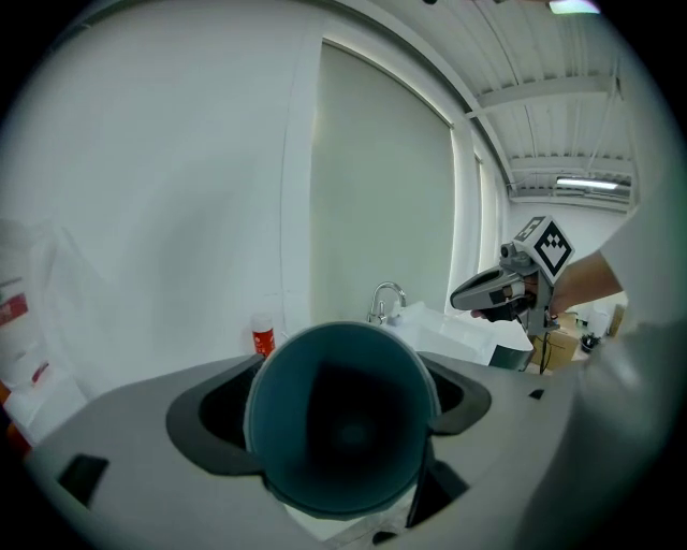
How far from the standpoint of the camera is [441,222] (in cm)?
124.6

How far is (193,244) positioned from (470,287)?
0.648 m

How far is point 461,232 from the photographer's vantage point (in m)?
1.378

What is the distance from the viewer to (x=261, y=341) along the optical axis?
396 millimetres

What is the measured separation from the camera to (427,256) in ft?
3.874

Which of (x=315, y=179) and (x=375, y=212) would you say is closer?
(x=315, y=179)

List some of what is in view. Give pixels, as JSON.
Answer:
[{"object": "cup", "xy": [342, 421]}]

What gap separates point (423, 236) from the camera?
111.3 centimetres

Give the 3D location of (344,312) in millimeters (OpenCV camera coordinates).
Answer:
(13, 196, 842)

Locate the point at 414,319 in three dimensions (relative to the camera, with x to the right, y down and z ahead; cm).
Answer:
(40.1, 24.4, 82.6)

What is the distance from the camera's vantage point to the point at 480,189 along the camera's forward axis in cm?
126.7

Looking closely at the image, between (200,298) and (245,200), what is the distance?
31.4 cm

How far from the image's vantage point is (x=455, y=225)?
4.606 ft

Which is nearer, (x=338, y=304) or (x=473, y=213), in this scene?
(x=338, y=304)

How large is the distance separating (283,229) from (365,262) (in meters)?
0.496

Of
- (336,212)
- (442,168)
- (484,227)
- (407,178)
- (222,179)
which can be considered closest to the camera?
(222,179)

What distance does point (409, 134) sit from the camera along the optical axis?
2.979ft

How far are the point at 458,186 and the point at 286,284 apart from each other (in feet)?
6.032
